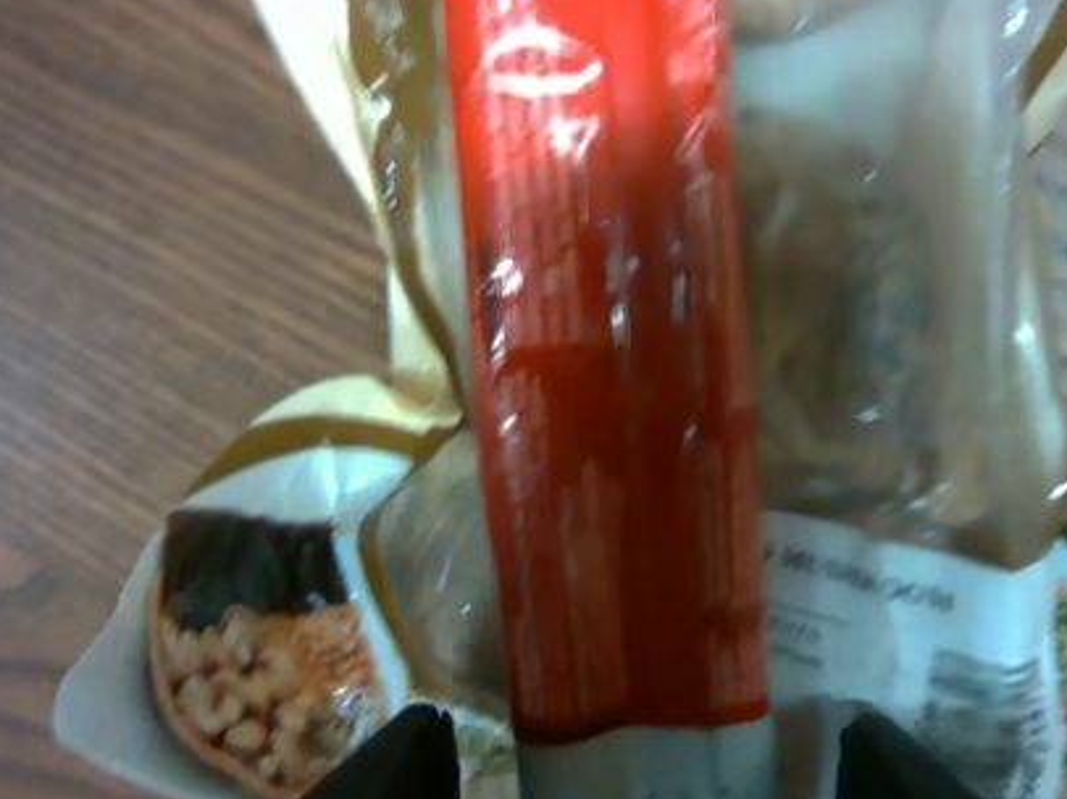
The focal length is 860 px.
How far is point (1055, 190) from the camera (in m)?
0.115
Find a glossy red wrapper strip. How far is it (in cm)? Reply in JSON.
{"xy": [590, 51], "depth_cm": 8.5}
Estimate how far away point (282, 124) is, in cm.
13.7
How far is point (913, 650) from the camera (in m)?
0.097
